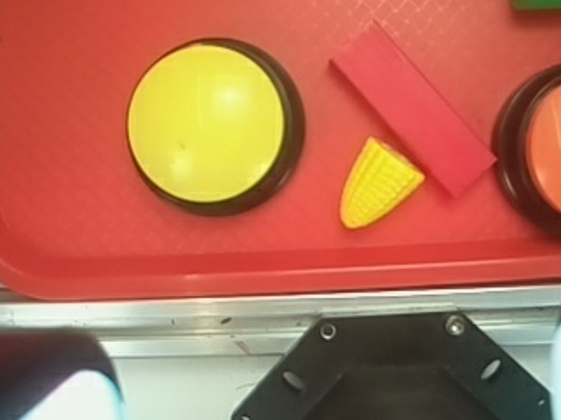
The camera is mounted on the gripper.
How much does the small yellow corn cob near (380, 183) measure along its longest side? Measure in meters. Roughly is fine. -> About 0.04 m.
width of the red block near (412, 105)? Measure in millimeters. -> About 29 mm.
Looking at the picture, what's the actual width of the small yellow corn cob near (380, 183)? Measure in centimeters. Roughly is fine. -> About 3 cm.
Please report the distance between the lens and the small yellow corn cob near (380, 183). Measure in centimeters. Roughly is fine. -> About 27 cm.
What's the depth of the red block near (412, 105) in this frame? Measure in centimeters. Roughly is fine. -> About 28 cm.
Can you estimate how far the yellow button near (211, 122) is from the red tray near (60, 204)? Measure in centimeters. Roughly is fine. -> About 10 cm.
